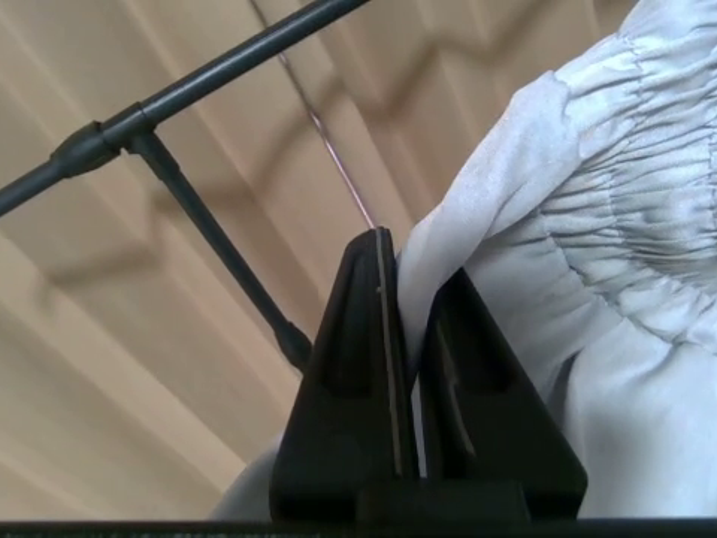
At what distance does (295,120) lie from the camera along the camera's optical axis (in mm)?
547

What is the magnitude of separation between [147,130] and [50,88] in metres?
0.173

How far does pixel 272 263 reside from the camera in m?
0.678

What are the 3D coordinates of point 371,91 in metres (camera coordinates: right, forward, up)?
(0.015, 0.605, 0.221)

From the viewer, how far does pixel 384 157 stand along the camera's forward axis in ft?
2.067

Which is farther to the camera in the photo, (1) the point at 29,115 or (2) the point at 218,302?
(2) the point at 218,302

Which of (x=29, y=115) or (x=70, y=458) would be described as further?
(x=70, y=458)

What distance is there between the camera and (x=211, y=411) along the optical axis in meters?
0.736

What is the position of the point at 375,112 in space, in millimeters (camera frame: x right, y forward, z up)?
(22, 619, 199)

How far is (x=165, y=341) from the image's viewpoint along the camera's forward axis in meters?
0.665

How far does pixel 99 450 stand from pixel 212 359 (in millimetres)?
228

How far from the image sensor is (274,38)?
39.7 cm

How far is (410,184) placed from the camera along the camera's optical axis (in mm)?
649

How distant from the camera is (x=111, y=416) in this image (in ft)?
2.299

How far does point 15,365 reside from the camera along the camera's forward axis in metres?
0.629

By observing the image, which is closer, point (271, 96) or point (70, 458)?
point (271, 96)

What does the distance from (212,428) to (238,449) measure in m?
0.076

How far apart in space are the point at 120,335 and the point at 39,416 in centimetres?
18.1

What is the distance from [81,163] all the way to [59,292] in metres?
0.252

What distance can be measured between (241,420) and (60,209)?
1.334ft

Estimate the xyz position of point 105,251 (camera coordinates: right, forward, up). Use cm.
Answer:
(-30.9, 59.3, 2.1)
